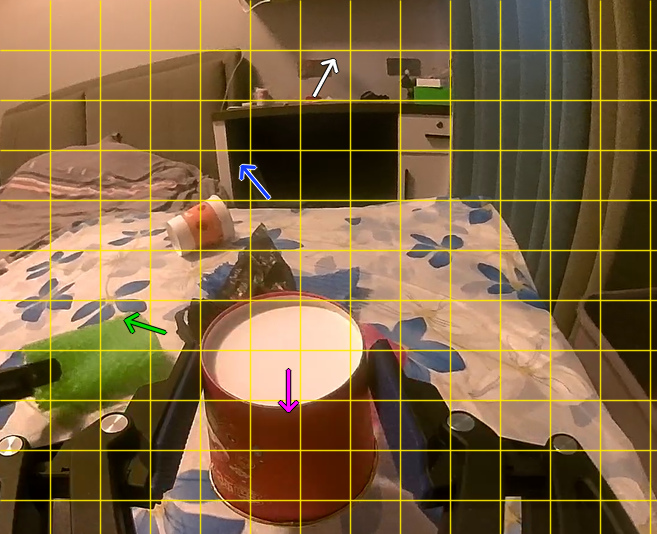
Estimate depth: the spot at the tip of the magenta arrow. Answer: 0.1 m
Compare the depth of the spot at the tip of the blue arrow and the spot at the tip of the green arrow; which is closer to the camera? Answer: the spot at the tip of the green arrow
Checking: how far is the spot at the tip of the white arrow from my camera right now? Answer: 1.8 m
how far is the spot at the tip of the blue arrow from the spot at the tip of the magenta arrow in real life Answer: 1.6 m
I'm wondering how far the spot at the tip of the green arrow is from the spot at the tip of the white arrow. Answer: 1.9 m
